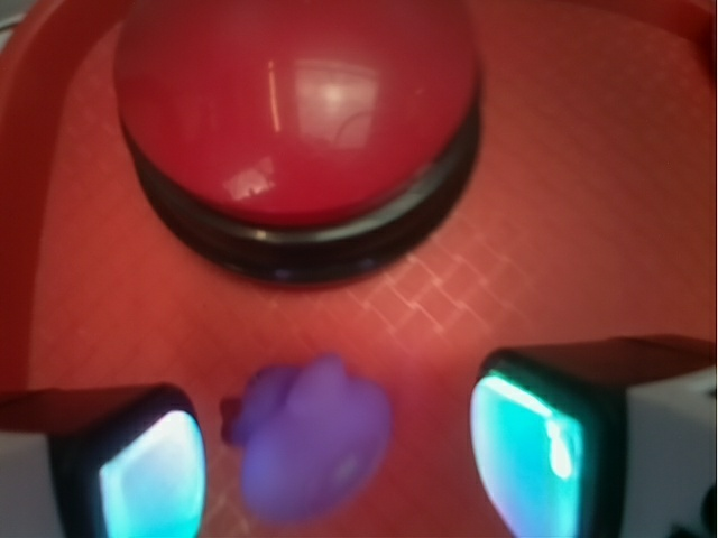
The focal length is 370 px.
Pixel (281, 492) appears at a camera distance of 63 mm.
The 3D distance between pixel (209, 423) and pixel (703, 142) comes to 160 mm.
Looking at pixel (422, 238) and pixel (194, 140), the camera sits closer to pixel (194, 140).
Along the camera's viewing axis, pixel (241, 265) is 84 mm out.
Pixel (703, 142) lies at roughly 98 mm from the camera.
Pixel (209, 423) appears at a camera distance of 86 mm.
